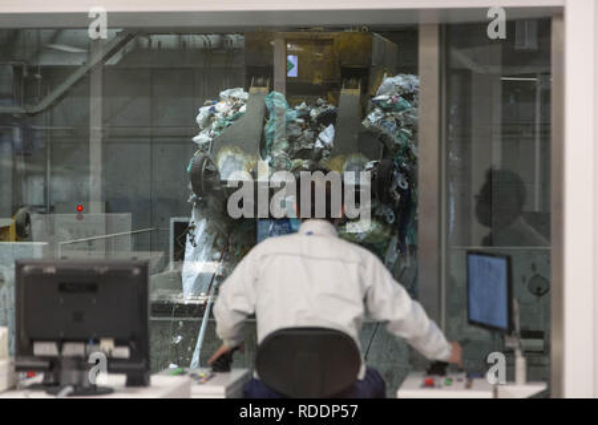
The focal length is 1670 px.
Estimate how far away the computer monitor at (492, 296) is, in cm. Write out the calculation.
Edge pixels: (488, 252), (489, 329)
True size: about 34.2 cm
Apparent size = sqrt((489 - 488)^2 + (329 - 252)^2) = 77 px
Distance from the camera = focal length * true size / apparent size = 1670 * 34.2 / 77 = 741.7 cm
